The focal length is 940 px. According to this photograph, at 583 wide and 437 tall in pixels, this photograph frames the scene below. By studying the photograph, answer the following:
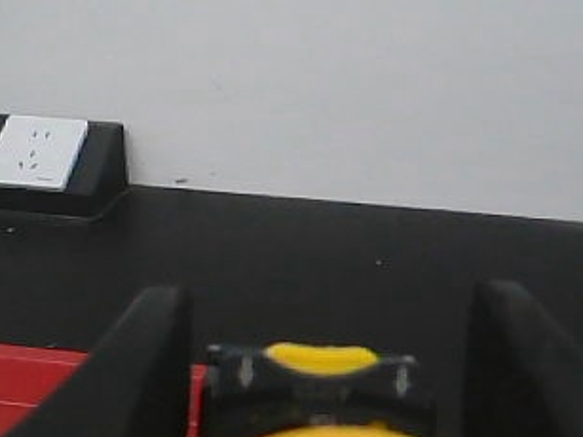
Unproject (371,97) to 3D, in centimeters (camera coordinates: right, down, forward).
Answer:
(7.9, -11.8, 91.5)

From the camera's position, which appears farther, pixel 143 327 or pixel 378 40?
pixel 378 40

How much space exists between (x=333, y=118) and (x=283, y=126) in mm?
52

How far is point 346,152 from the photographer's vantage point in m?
0.946

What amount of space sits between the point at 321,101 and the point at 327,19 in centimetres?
8.4

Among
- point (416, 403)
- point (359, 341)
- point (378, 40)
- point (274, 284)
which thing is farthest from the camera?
point (378, 40)

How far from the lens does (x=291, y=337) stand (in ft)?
2.409

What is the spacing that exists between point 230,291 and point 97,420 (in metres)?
0.710

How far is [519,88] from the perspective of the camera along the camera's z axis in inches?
34.67

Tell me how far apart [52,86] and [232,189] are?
21.5 cm

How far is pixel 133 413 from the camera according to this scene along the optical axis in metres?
0.089

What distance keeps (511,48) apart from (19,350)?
505 mm

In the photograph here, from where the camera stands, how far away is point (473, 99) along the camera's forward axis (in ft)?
2.935

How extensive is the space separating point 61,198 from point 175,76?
0.536 feet

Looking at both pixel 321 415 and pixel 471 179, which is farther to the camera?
pixel 471 179

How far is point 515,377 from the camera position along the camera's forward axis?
103 millimetres

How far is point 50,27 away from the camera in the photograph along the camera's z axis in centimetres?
95.2

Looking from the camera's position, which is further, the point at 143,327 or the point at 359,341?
the point at 359,341

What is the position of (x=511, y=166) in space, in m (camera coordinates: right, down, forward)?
(0.217, -0.051, 0.916)

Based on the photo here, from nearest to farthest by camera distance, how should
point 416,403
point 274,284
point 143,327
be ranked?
point 416,403 < point 143,327 < point 274,284

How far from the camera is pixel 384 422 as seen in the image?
0.292 feet

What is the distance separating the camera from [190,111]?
0.961 metres

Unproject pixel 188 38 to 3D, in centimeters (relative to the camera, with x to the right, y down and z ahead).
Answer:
(-10.2, -17.8, 92.7)
